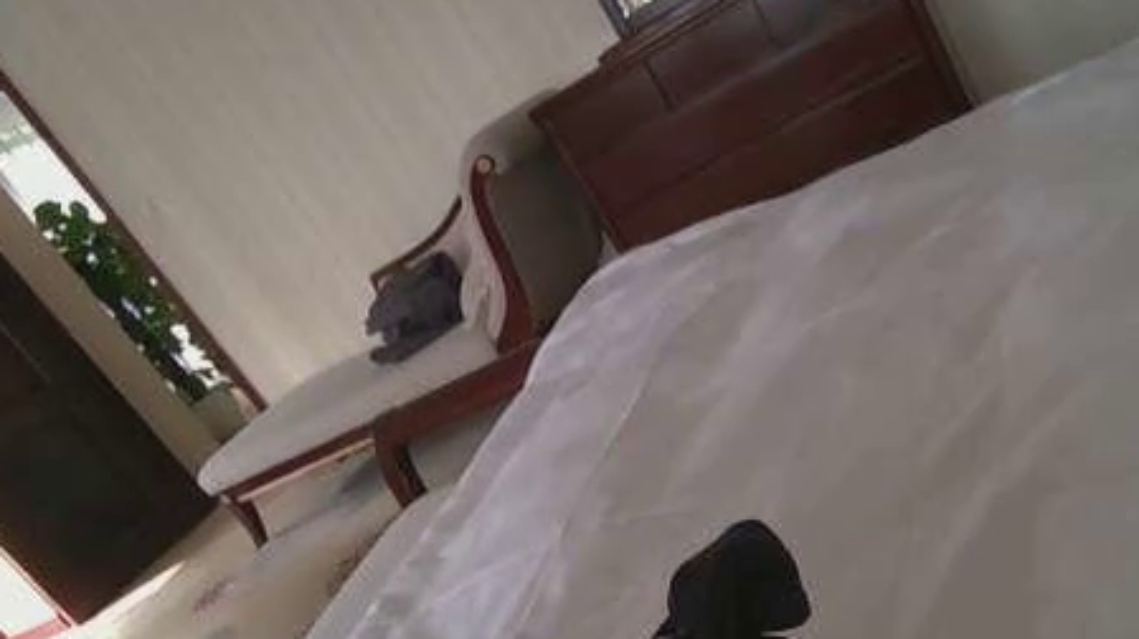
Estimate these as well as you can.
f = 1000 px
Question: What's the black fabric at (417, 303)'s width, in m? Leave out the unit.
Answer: 0.265

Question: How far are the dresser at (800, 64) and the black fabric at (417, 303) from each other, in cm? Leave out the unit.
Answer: 150.5

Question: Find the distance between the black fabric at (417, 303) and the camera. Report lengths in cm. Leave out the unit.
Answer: 340.7

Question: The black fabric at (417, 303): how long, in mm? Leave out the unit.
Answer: 382

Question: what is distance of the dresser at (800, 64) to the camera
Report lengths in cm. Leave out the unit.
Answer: 278.3

